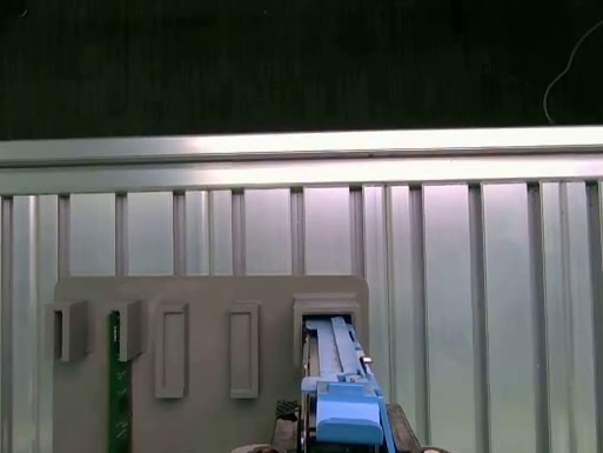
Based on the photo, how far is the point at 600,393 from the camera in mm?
305

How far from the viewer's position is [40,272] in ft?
1.037

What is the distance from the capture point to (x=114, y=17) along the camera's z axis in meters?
1.160

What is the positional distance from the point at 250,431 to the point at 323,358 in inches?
5.40

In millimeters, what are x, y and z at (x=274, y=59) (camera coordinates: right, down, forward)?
(-67, -415, 1150)

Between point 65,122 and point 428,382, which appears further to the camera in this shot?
point 65,122

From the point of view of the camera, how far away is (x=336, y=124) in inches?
45.01

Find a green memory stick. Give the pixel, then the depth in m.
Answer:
(114, 390), 0.282 m

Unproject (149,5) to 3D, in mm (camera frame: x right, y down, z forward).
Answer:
(-380, -554, 1159)

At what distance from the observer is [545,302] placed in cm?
30.6

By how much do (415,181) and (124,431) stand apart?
246mm

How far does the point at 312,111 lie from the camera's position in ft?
3.758

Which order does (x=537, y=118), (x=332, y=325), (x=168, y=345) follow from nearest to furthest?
(x=332, y=325)
(x=168, y=345)
(x=537, y=118)

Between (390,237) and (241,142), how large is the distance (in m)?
0.118

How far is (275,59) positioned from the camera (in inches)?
45.26

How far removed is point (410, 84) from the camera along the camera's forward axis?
3.736 feet

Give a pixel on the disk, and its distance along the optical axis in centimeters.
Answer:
(341, 397), 13.9 centimeters

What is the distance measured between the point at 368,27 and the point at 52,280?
1.039 m

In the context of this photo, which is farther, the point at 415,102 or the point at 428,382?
the point at 415,102
